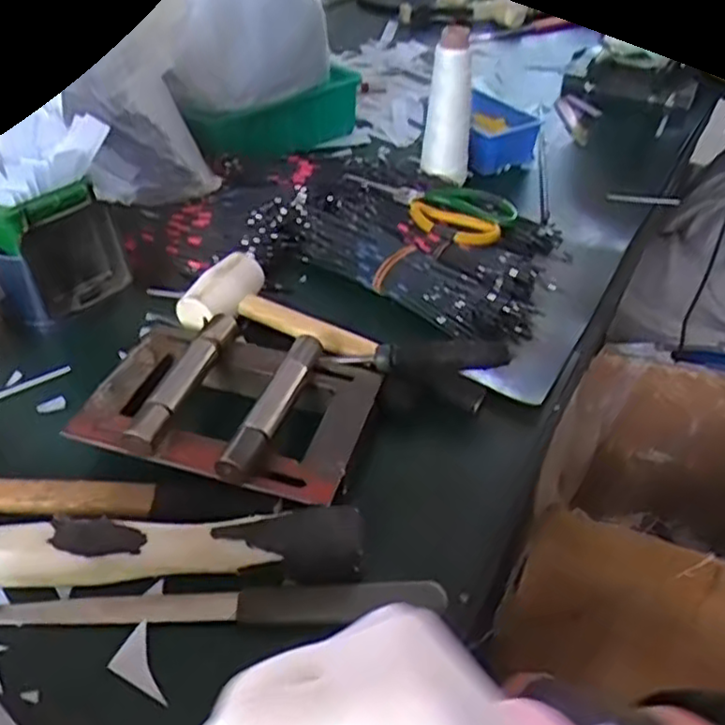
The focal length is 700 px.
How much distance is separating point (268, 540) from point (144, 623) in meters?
0.084

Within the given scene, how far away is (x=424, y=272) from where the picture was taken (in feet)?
2.057

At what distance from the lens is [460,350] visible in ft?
1.726

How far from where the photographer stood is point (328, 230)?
2.269 feet

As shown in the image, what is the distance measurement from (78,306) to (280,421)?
24.1 centimetres

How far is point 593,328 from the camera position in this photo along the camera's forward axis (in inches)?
24.43

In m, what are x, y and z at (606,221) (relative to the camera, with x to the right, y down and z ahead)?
(0.321, -0.185, 0.924)

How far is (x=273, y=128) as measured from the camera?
0.876 meters

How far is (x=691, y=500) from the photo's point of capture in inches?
50.44

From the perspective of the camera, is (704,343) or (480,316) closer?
(480,316)

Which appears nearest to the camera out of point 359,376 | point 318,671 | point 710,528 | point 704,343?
point 318,671

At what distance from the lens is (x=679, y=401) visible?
3.607 feet

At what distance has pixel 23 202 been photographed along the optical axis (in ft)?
1.776

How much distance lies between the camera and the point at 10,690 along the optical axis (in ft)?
1.239

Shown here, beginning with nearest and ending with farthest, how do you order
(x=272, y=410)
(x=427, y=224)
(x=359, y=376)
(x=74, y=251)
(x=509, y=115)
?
1. (x=272, y=410)
2. (x=359, y=376)
3. (x=74, y=251)
4. (x=427, y=224)
5. (x=509, y=115)

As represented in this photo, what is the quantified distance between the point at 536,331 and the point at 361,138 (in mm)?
471

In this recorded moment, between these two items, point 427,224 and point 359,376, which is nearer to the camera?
point 359,376

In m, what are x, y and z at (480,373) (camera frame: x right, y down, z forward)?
(0.090, 0.008, 0.536)

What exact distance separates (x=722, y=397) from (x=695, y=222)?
273 mm

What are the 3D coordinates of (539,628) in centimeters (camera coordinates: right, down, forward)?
(25.7, 38.7, 102.1)

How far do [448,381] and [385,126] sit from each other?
0.595 m

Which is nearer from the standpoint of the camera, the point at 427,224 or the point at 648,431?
the point at 427,224

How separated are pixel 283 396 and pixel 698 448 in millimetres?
913
